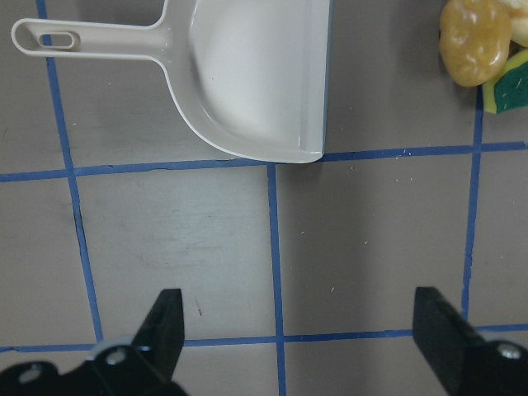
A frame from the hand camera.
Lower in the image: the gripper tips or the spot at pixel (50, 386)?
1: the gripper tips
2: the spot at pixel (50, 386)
2
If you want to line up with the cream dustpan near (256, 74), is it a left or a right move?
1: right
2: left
2
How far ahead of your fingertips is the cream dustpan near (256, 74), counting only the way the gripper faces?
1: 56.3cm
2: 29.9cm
2
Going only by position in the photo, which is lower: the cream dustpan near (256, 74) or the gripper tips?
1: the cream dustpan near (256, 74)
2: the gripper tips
2
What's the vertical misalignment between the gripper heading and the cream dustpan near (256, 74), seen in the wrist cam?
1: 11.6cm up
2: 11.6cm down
1
